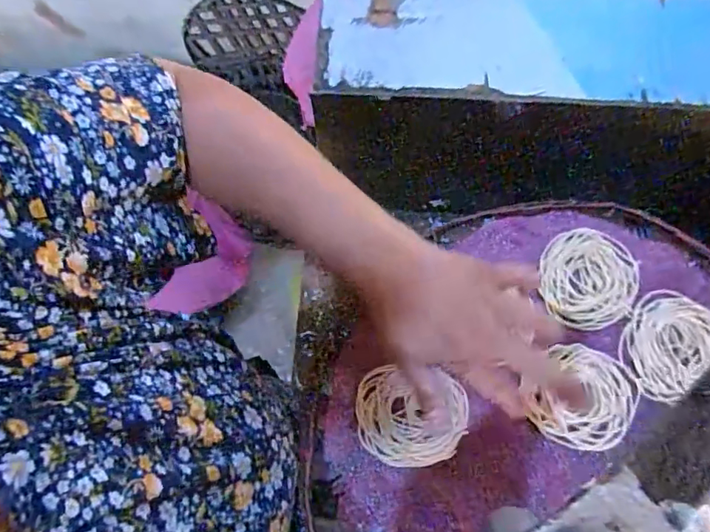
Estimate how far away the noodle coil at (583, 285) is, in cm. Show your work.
Opposite edges: (586, 227), (586, 331)
Actual span ≈ 8.0 cm
Span in pixels = 331 - 227 = 104 px
Focal length ≈ 510 px
Depth = focal length × actual span / span in pixels = 510 × 8.0 / 104 = 39.2 cm
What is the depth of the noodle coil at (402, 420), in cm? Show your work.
Opposite edges: (355, 416), (469, 416)
Actual span ≈ 8.2 cm
Span in pixels = 469 - 355 = 114 px
Depth = focal length × actual span / span in pixels = 510 × 8.2 / 114 = 36.7 cm
